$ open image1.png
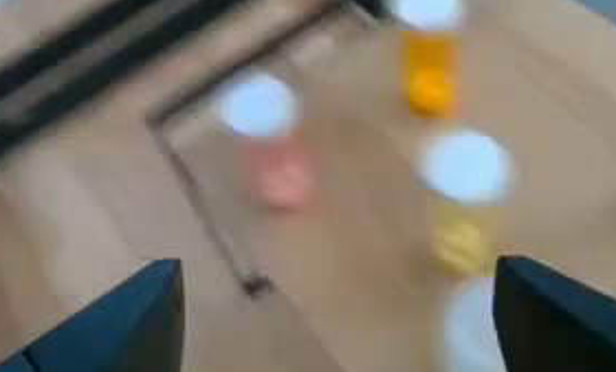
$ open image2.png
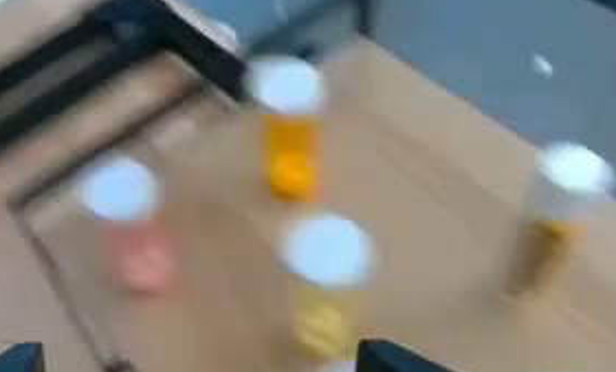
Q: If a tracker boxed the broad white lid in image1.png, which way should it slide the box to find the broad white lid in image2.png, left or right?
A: left
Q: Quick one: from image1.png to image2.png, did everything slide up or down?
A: down
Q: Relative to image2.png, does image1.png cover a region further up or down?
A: down
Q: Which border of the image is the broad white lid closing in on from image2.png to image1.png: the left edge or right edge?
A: right edge
